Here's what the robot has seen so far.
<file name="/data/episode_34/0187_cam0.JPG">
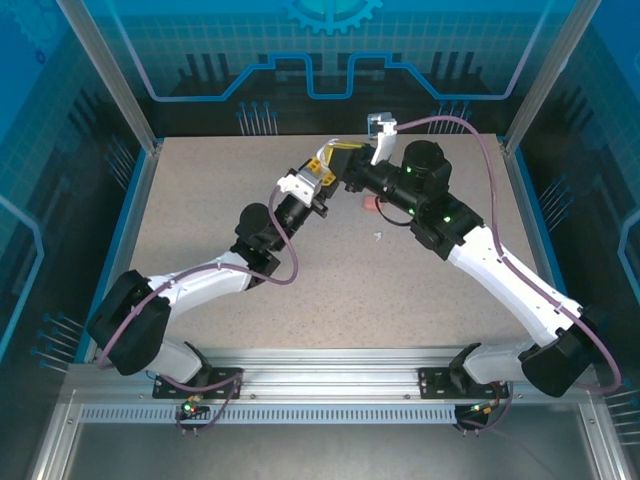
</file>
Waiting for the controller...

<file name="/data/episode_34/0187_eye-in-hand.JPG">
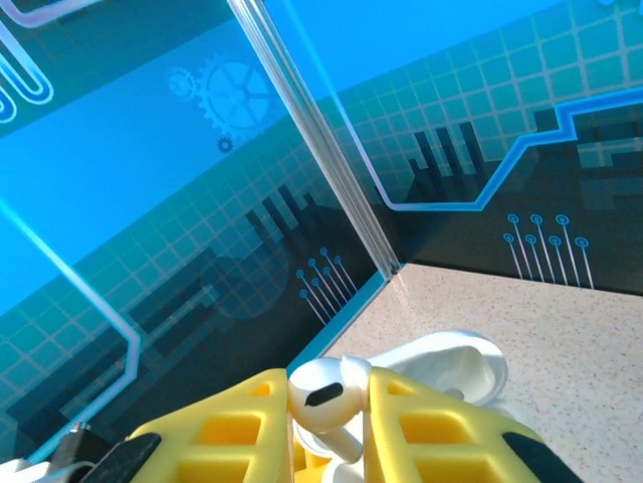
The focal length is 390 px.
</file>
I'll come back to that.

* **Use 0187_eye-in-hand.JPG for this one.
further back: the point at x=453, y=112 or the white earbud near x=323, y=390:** point at x=453, y=112
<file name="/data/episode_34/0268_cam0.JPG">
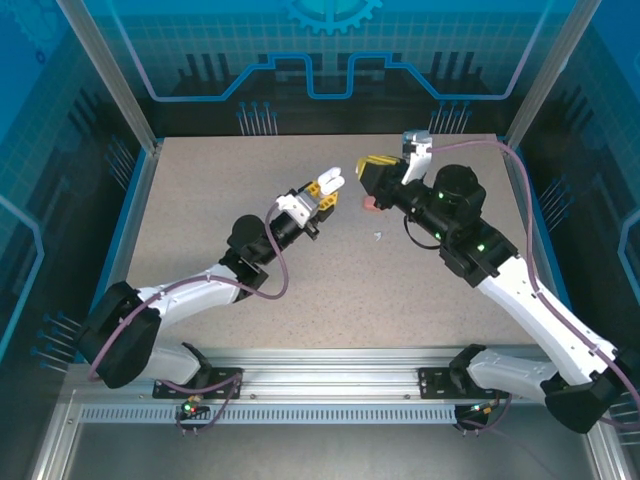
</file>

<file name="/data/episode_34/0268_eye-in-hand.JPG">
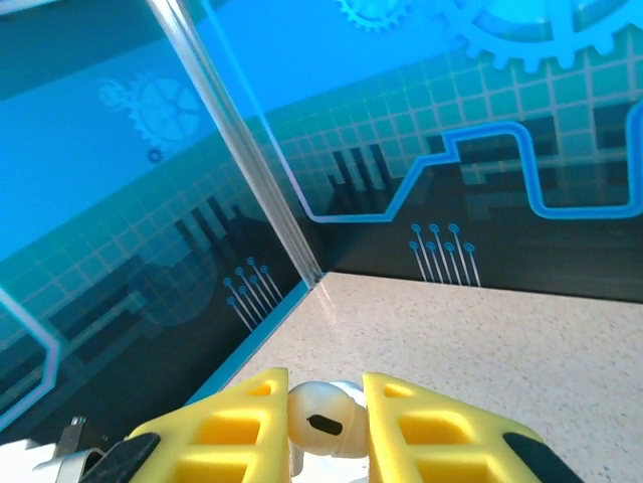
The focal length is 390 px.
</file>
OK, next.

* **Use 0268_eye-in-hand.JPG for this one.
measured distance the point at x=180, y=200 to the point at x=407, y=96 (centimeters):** 47.3
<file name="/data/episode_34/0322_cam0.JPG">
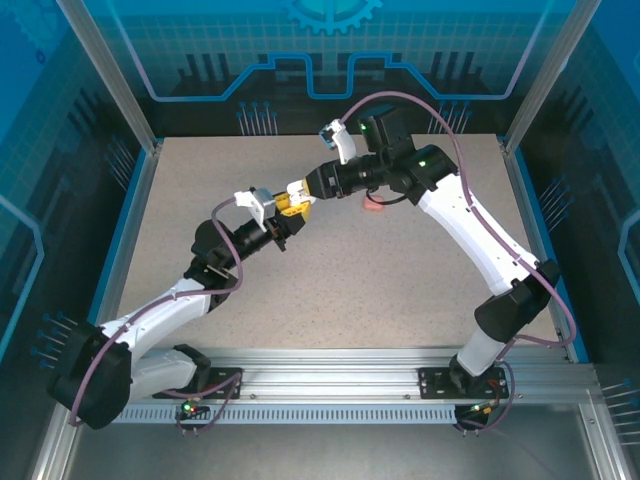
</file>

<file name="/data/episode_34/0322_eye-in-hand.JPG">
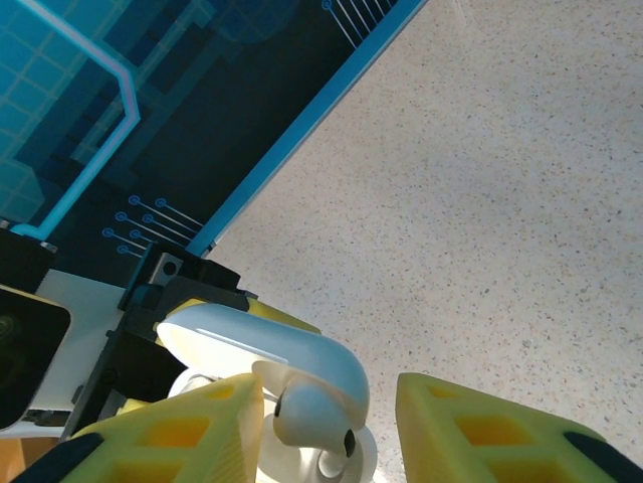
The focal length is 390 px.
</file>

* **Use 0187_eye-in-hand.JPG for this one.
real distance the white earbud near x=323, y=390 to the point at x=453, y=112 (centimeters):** 57.9
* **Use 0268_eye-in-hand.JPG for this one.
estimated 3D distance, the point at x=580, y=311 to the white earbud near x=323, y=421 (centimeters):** 62.8
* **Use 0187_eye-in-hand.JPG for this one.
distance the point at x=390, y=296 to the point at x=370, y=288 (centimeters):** 9.5
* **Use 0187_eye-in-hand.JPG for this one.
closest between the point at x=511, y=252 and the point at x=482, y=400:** point at x=482, y=400
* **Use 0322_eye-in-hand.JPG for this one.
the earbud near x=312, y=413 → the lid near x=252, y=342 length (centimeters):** 2.3
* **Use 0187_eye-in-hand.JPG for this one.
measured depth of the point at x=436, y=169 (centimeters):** 67.1
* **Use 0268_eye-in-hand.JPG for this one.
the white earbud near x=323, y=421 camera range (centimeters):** 8.2
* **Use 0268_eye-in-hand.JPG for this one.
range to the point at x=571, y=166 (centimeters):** 50.2
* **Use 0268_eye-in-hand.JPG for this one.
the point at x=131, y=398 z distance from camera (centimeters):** 72.1
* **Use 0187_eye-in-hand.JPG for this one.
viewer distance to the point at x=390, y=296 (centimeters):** 82.6
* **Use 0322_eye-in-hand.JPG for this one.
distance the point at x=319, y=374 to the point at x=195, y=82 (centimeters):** 60.5
